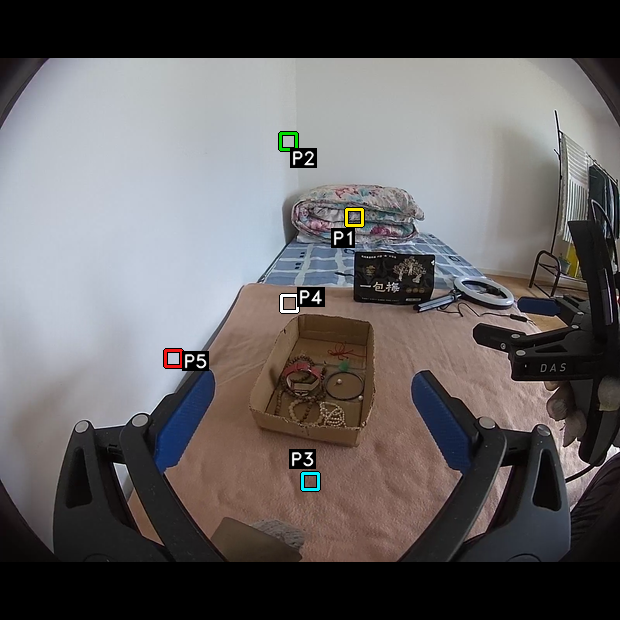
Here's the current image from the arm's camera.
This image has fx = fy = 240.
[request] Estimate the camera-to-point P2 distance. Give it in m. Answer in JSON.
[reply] {"estimate_m": 1.218}
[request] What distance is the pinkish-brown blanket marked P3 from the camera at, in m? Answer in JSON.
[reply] {"estimate_m": 0.259}
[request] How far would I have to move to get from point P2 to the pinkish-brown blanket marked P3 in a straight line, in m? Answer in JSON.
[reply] {"estimate_m": 1.556}
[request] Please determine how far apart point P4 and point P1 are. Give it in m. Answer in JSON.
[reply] {"estimate_m": 0.779}
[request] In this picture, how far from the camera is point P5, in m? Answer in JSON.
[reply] {"estimate_m": 0.410}
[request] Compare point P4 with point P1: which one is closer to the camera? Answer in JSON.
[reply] {"estimate": "point P4"}
